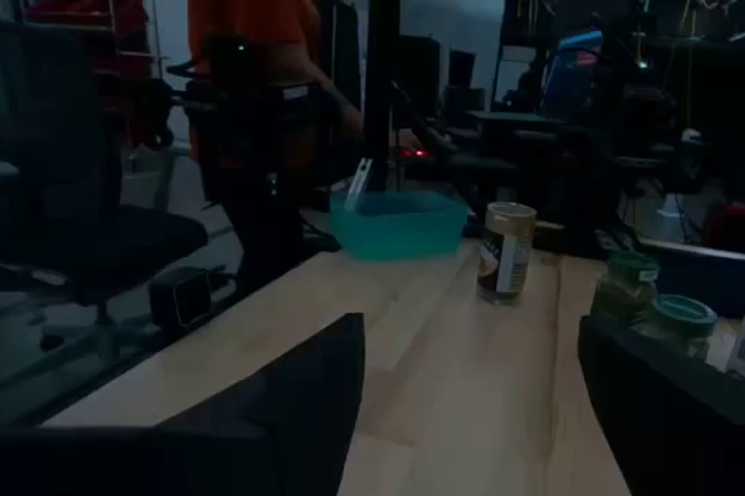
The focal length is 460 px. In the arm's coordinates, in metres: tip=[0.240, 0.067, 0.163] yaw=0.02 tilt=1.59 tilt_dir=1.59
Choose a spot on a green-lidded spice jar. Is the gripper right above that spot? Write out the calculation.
Green-lidded spice jar: at (680, 319)
Where the gripper would land: below the image
Offset right in the image ≈ 0.165 m
Offset up in the image ≈ 0.184 m
Image right, in the arm's axes = (cos(yaw), sin(yaw)) = (cos(0.02), sin(0.02)) = (1.000, 0.020)
Image up, in the arm's axes = (-sin(yaw), cos(yaw)) = (-0.020, 1.000)
Move = offset right × image right + offset up × image up = 0.165 × (1.000, 0.020) + 0.184 × (-0.020, 1.000) = (0.161, 0.187) m
Goal = tip + move = (0.240, 0.067) + (0.161, 0.187) = (0.401, 0.254) m
Distance to move = √(0.161² + 0.187²) = 0.247 m
Lined up (within 0.02 m)? 0.247 ≥ 0.02, so no
